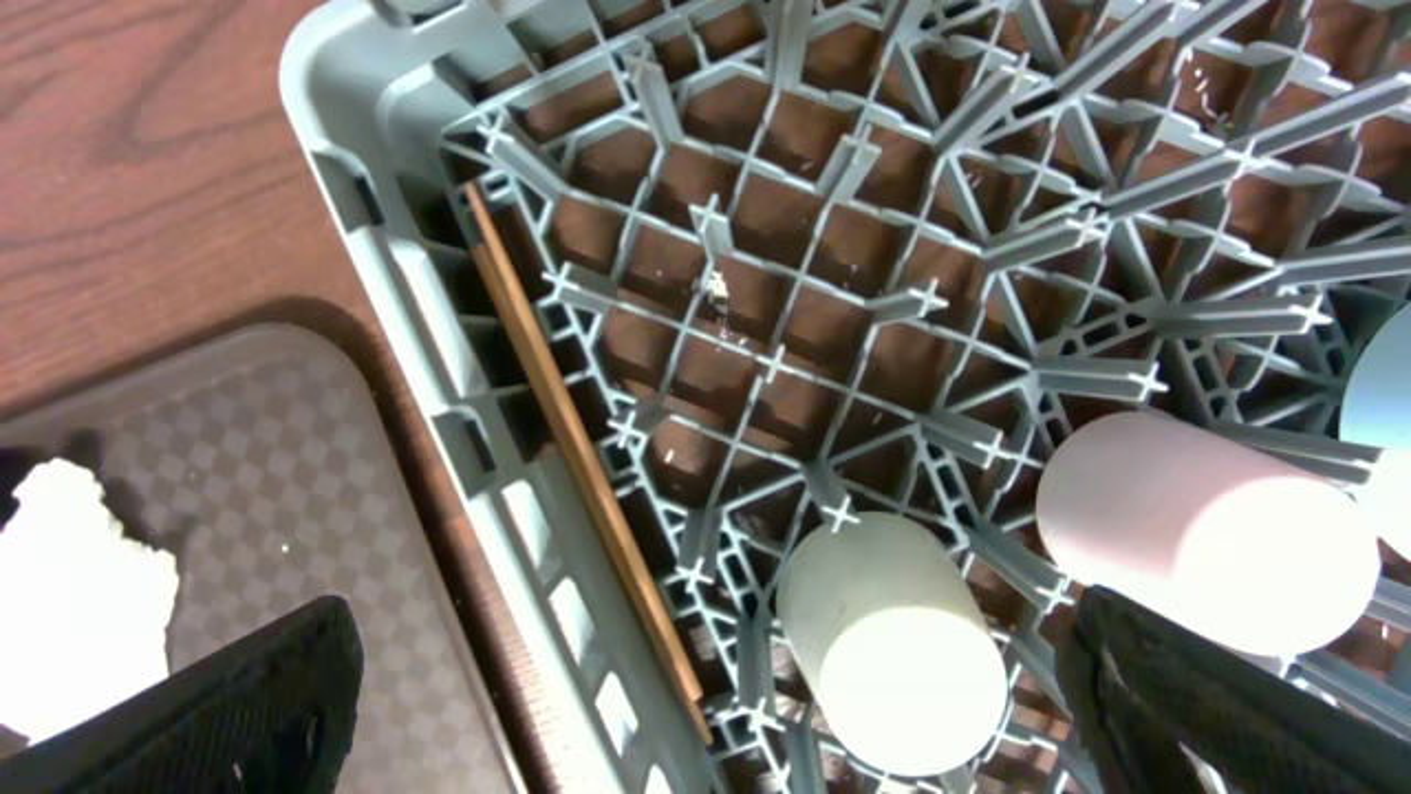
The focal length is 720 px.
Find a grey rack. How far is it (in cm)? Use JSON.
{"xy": [1213, 323], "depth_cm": 27.1}
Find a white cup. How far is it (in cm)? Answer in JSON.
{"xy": [878, 614], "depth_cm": 22.1}
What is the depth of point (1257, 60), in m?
0.289
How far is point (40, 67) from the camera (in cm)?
34.1
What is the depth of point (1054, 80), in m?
0.288
